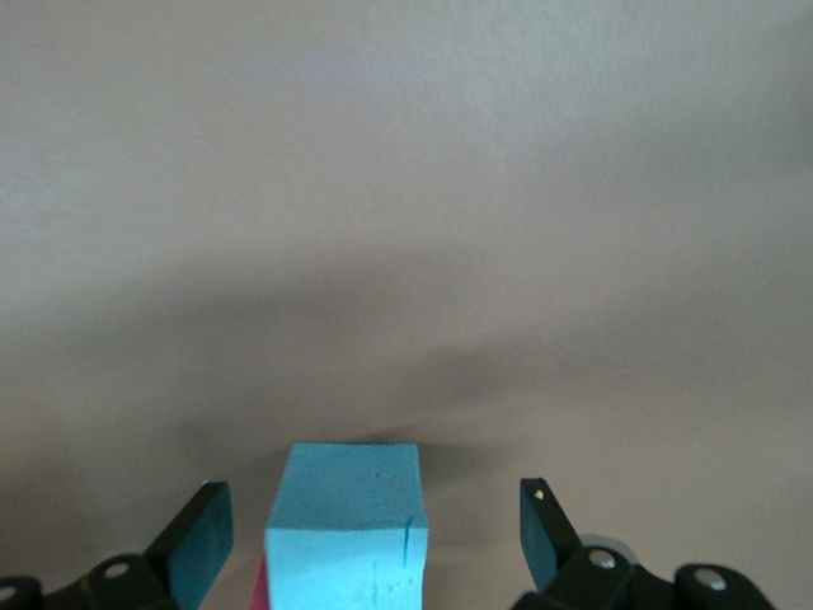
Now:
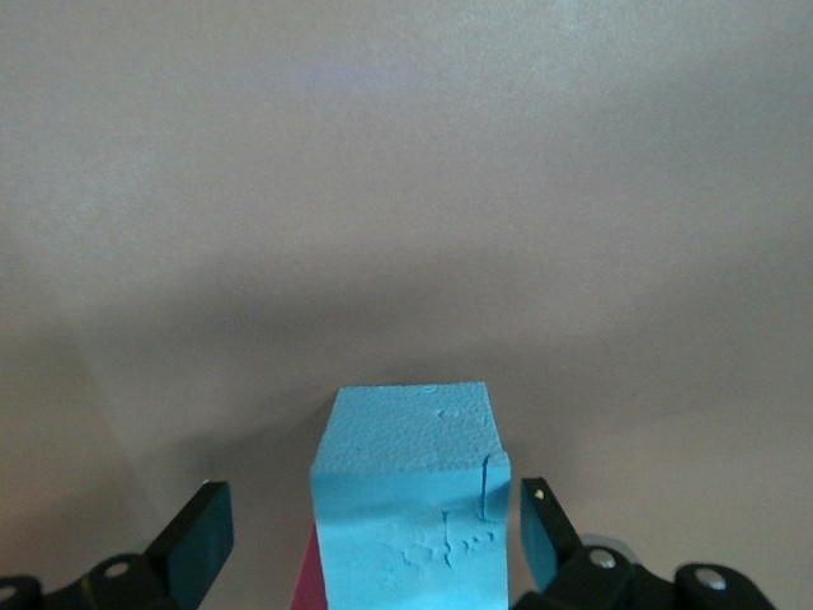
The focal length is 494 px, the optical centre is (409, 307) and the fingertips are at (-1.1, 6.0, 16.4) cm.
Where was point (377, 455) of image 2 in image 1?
[322, 511]
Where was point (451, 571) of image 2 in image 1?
[376, 608]
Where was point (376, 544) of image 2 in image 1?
[317, 587]
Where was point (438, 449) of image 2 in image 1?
[372, 508]
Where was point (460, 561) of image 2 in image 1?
[384, 599]
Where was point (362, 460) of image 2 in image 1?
[310, 516]
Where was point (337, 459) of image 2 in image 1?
[289, 514]
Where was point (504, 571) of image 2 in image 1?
[419, 607]
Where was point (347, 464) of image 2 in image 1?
[297, 519]
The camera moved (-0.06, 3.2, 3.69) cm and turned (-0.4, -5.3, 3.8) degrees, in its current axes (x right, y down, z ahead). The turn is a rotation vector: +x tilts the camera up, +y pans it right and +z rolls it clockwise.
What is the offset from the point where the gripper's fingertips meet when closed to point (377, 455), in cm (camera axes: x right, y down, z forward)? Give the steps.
In image 1: (322, 511)
Lens distortion: small
Without the rotation = (322, 511) rotated by (0.4, 5.3, -3.8) degrees = (382, 509)
Shift in y = 509 - 455 = 54 px
Pixels from centre = 509 - 307 = 202 px
Depth = (focal length × move down - pixels from centre × move ahead) / shift = (494 × 3.2 - 202 × 3.69) / 54 = (1580.8 - 745.38) / 54 = 835.42 / 54 = 15.5 cm
Right of the camera = (x - centre x) × depth / focal length = (377 - 409) × 15.5 / 494 = -1.0 cm
Down from the camera = (y - centre y) × depth / focal length = (455 - 307) × 15.5 / 494 = 4.6 cm
Offset = (right, down, depth) - fingertips = (-1.0, 4.6, 15.5) - (-1.1, 6.0, 16.4) = (0.1, -1.4, -0.9) cm
Between the fingers? maybe
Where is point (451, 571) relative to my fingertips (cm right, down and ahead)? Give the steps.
In image 1: (376, 608)
Lens distortion: small, but the parallax is too slight for a reliable depth
Estimated depth ≈ 14.6 cm
Right of the camera = (x - centre x) × depth / focal length = (451 - 409) × 14.6 / 494 = 1.2 cm
Down from the camera = (y - centre y) × depth / focal length = (571 - 307) × 14.6 / 494 = 7.8 cm
Offset = (right, down, depth) - fingertips = (1.2, 7.8, 14.6) - (-1.1, 6.0, 16.4) = (2.3, 1.8, -1.8) cm
Between the fingers? maybe
